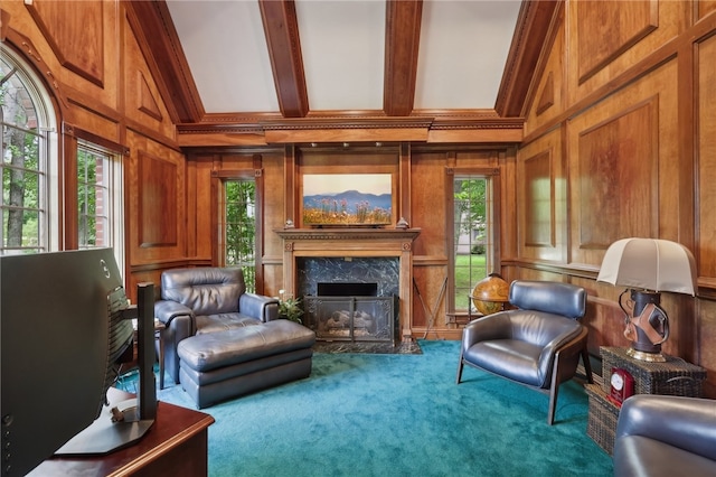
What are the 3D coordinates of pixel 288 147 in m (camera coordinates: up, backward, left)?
(1.27, -4.38, 0.97)

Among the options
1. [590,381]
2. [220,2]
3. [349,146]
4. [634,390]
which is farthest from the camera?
[349,146]

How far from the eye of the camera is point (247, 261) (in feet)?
15.5

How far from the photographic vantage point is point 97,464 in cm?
81

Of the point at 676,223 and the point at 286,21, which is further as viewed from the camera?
the point at 286,21

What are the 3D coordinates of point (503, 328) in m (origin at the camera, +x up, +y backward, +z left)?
(-0.88, -3.08, -1.43)

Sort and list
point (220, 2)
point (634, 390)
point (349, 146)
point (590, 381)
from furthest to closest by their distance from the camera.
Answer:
point (349, 146) → point (220, 2) → point (590, 381) → point (634, 390)

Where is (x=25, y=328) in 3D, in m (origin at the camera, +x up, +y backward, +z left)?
(-0.18, -0.62, 0.66)

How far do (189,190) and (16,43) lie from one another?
2.34 m

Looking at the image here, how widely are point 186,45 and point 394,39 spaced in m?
2.48

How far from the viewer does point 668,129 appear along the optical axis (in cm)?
221

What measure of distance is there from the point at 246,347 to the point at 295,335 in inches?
18.0

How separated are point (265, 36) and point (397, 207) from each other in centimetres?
260

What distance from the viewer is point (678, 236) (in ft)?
6.97

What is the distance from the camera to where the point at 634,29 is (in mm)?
2459

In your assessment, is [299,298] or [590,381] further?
[299,298]

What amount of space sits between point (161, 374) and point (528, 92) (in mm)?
5075

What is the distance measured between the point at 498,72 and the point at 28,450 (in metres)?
4.77

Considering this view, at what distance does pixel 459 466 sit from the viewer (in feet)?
6.31

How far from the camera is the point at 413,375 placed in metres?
3.16

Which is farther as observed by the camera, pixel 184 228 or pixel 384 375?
pixel 184 228

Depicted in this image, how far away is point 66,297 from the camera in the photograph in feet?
2.39

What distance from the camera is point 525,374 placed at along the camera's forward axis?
2441 mm
